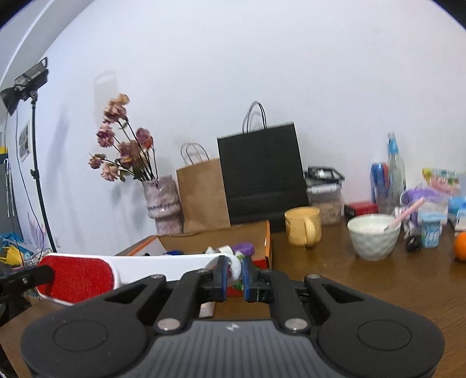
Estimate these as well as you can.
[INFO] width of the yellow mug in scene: 9 centimetres
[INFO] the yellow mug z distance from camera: 50 centimetres
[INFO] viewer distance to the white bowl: 33 centimetres
